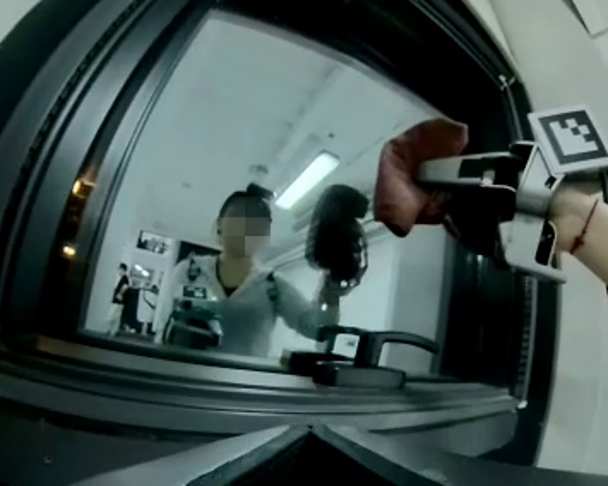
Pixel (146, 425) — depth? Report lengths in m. Estimated at 0.115 m.
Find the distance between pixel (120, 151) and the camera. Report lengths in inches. Its depth is about 11.6 in.
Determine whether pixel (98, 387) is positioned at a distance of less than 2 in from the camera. no
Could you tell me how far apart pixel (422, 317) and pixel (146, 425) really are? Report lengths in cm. approx 63.7 cm
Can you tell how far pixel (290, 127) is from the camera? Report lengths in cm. Roughly 234.7 cm from the viewpoint.
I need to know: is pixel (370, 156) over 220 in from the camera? no
